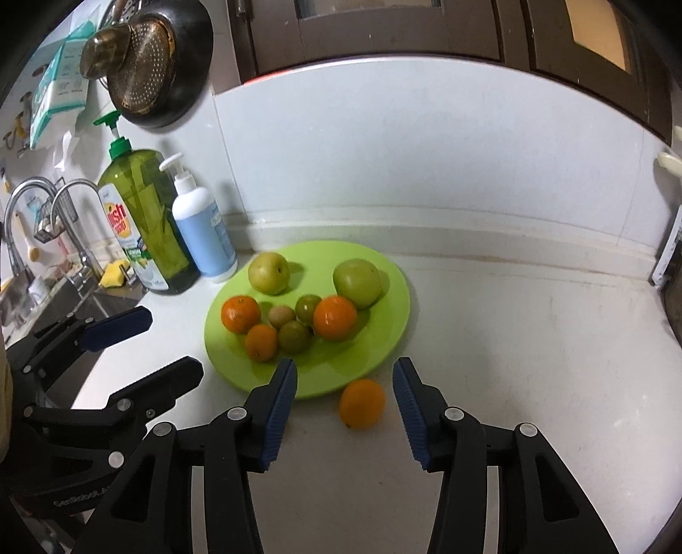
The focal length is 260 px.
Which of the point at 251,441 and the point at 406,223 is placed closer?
the point at 251,441

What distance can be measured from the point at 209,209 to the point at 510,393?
0.377m

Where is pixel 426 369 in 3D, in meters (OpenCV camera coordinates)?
(0.071, 0.067, 0.214)

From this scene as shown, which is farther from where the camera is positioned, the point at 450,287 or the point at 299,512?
the point at 450,287

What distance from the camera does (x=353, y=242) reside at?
0.345m

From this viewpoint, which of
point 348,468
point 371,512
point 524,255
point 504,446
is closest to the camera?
point 504,446

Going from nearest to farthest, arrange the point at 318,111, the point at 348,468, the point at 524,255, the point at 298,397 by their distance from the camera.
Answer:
the point at 348,468 → the point at 298,397 → the point at 318,111 → the point at 524,255

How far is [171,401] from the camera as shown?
0.095 meters

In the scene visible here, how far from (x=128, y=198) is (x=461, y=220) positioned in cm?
42.1

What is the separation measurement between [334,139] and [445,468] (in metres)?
0.312

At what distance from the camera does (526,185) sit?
0.243 meters

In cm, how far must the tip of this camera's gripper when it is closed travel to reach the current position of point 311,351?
11.5

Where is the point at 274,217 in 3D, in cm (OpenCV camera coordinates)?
(-10.1, -10.9, 36.1)

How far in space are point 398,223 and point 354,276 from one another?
116mm

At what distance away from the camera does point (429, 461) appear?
0.208ft

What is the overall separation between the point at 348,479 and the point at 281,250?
0.943 feet

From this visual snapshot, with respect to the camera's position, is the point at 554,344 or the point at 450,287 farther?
the point at 450,287

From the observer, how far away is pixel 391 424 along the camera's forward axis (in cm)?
18.3

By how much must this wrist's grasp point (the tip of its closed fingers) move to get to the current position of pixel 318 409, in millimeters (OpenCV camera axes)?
(-22, 59, 70)

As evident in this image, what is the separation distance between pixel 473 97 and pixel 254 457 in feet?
1.080

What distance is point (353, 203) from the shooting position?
323 mm

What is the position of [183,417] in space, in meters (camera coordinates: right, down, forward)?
(-0.154, 0.119, 0.197)

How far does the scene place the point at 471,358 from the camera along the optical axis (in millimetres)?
215

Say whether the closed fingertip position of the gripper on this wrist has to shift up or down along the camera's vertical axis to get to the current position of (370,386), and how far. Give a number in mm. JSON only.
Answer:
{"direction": "down", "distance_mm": 31}

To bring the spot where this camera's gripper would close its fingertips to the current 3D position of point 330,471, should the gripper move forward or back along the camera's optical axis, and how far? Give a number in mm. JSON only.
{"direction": "forward", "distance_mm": 31}

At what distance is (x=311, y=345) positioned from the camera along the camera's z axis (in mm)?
244

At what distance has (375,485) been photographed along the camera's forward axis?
0.148 m
